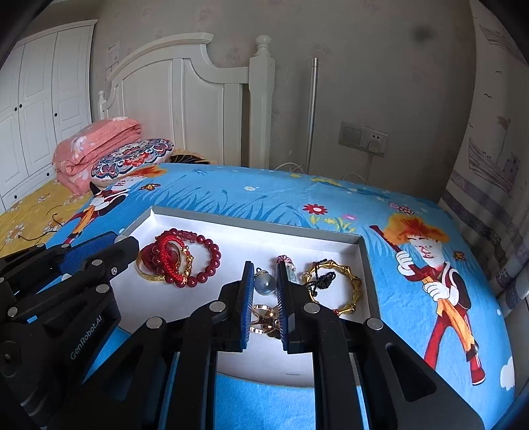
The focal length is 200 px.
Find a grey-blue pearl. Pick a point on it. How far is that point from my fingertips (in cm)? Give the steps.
Where the fingertips would meet: at (267, 275), depth ≈ 12.9 cm
Grey-blue pearl: at (265, 282), depth ≈ 11.9 cm
Ahead = object depth − fingertip depth = 11.9 − 12.9 = -1.0 cm
Right of the fingertips ≈ -0.1 cm
Down from the fingertips ≈ 0.2 cm
Distance = √(ahead² + right² + down²) = √((-1.0)² + (-0.1)² + 0.2²) = 1.0 cm
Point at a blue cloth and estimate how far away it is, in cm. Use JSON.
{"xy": [281, 195], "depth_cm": 36.6}
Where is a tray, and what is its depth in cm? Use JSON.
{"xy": [258, 242], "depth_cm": 24.7}
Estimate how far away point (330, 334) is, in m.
0.062
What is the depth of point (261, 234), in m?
0.247
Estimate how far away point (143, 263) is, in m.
0.201
